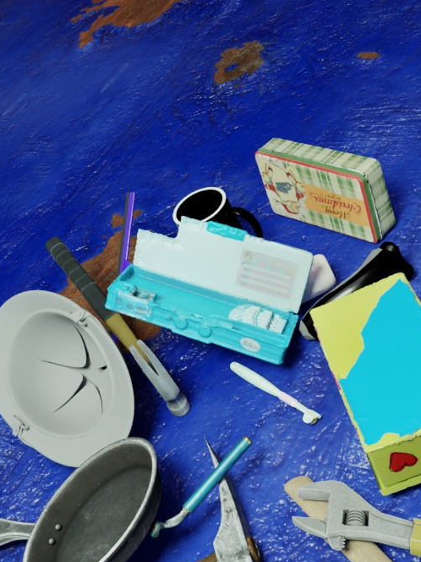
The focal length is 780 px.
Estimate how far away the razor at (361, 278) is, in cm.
95.2
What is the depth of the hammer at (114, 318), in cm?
101.9
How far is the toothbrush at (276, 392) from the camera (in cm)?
91.8
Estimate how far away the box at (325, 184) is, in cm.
107.6
